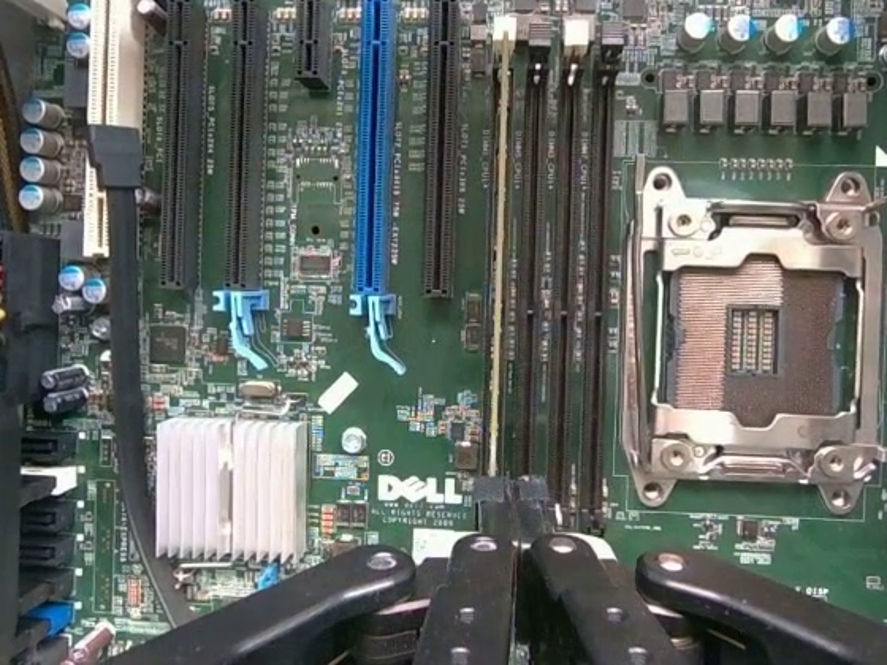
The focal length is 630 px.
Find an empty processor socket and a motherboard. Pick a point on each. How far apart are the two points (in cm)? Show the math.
Empty processor socket: pixel (753, 342), depth ≈ 18.7 cm
Motherboard: pixel (328, 192), depth ≈ 19.6 cm
Gap in the image plane ≈ 13.8 cm
Depth gap = 19.6 - 18.7 = 0.9 cm
Distance = √(gap in the image plane² + depth gap²) = √(13.8² + 0.9²) = 13.8 cm
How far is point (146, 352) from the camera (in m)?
0.200
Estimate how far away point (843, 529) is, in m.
0.187
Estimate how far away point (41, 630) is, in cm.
19.0
